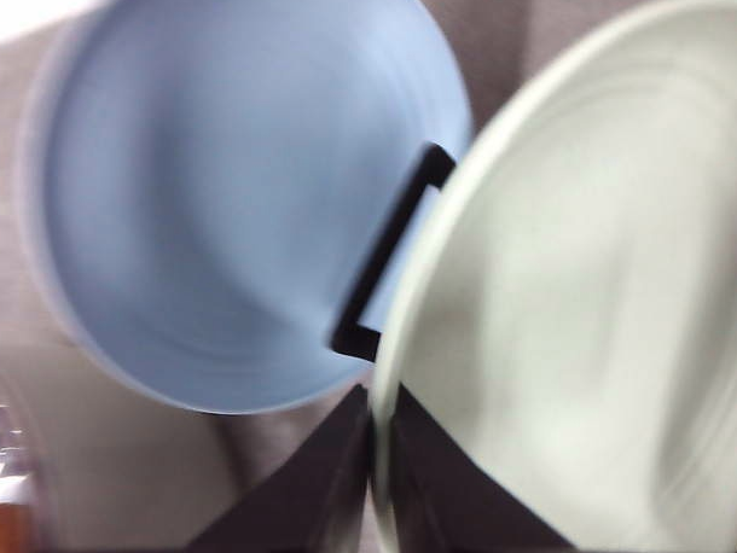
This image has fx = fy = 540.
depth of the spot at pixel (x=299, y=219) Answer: ~26.1 cm
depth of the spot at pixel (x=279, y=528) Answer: ~7.2 cm
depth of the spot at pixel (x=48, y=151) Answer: ~18.4 cm
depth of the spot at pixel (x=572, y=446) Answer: ~16.9 cm
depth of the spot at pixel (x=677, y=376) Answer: ~18.1 cm
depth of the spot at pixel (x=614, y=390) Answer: ~17.2 cm
